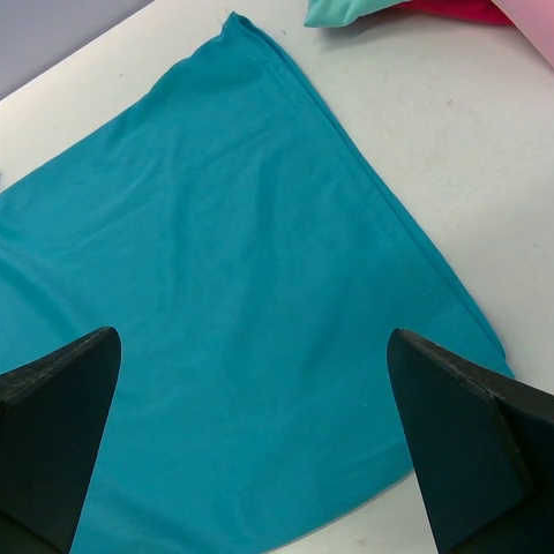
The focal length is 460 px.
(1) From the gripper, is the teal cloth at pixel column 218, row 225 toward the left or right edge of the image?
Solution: Left.
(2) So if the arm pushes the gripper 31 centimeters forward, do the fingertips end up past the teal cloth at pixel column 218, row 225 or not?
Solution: Yep.
